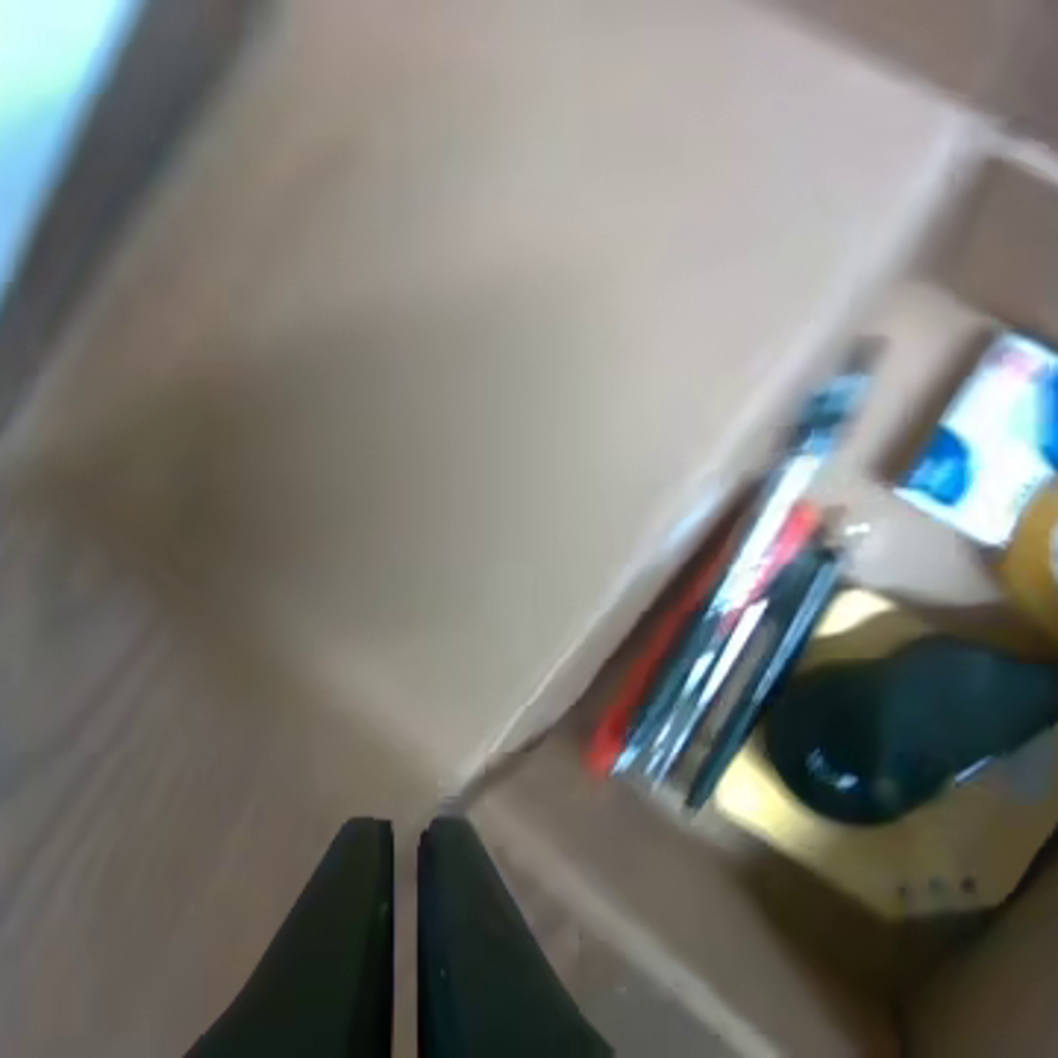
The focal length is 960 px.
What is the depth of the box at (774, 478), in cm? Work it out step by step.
Real size ≈ 19.1 cm
Edge pixels: (521, 866), (1002, 131)
Apparent size = sqrt((1002 - 521)^2 + (866 - 131)^2) = 878 px
Distance = focal length * real size / apparent size = 960 * 19.1 / 878 = 20.9 cm
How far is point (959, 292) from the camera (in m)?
0.268
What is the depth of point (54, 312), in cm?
40.8
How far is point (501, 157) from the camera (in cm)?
23.2
